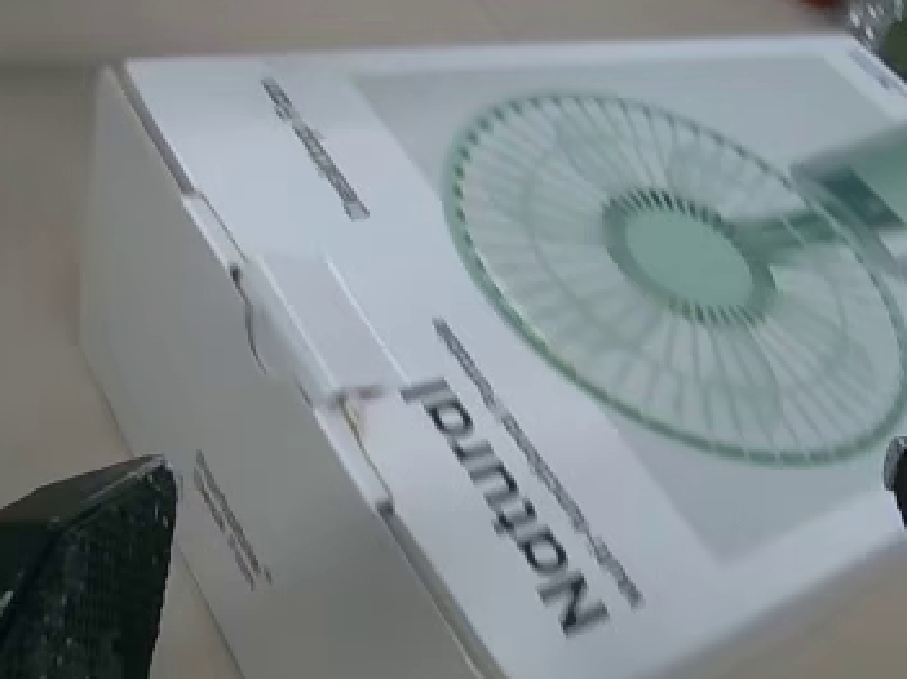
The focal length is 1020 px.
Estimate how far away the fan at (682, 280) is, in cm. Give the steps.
Actual size ≈ 10.8 cm
Endpoints: (456, 142), (901, 414)
Size in pixels = √((901 - 456)² + (414 - 142)²) = 522 px
Depth = focal length · actual size / size in pixels = 1020 · 10.8 / 522 = 21.1 cm
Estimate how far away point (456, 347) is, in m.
0.17
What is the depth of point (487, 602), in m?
0.14
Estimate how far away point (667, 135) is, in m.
0.25
